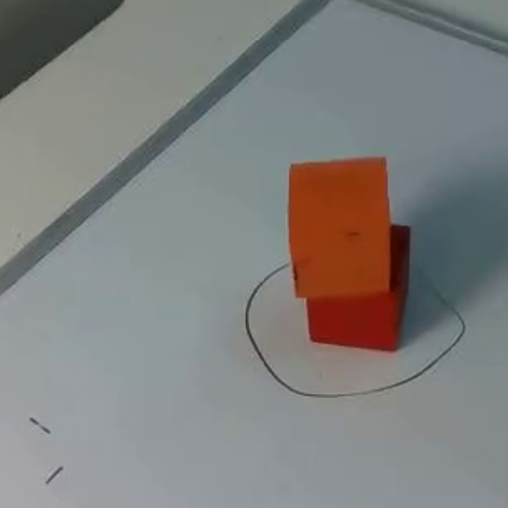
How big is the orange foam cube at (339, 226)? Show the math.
Real size ≈ 6.8 cm
Endpoints: (335, 160), (344, 294)
Apparent size = √((344 - 335)² + (294 - 160)²) = 134 px
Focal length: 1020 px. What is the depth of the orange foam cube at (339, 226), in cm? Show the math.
Depth = focal length · real size / apparent size = 1020 · 6.8 / 134 = 51.8 cm
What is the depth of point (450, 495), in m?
0.515
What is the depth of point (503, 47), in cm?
70.6
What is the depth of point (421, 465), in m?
0.527
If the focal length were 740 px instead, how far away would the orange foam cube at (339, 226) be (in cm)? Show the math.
Depth = focal length · real size / apparent size = 740 · 6.8 / 134 = 37.6 cm
